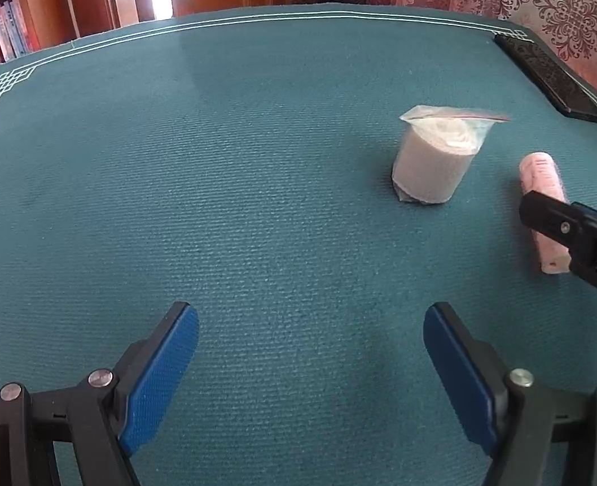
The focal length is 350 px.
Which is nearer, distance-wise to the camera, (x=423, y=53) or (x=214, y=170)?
(x=214, y=170)

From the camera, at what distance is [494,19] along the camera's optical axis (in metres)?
0.370

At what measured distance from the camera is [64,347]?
13.1 centimetres

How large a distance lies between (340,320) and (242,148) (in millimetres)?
117

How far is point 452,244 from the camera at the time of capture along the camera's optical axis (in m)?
0.166

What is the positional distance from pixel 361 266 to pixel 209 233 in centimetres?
7.5

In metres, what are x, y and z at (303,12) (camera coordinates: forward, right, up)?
(0.328, 0.003, 0.258)

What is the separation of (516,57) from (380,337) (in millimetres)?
357

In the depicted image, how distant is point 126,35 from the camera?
304mm

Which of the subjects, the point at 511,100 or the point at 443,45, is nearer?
the point at 511,100

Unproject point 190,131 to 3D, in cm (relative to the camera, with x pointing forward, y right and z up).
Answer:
(20.9, -7.1, 7.1)

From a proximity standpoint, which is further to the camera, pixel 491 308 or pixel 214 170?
pixel 214 170

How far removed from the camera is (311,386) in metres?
0.130

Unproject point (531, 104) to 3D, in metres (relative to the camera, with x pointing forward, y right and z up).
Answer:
(0.246, 0.214, 0.123)

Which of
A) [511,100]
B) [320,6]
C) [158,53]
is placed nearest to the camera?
[511,100]

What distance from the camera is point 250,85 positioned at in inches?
9.39

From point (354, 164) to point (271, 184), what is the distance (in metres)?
0.050

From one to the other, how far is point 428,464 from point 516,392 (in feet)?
0.230

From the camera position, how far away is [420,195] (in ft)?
0.563

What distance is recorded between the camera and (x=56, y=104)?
23.4 cm

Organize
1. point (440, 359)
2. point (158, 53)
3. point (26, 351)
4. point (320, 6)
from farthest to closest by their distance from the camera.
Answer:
point (320, 6), point (158, 53), point (26, 351), point (440, 359)

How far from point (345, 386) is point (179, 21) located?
1.285 ft

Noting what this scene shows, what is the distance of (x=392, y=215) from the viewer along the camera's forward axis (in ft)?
0.576
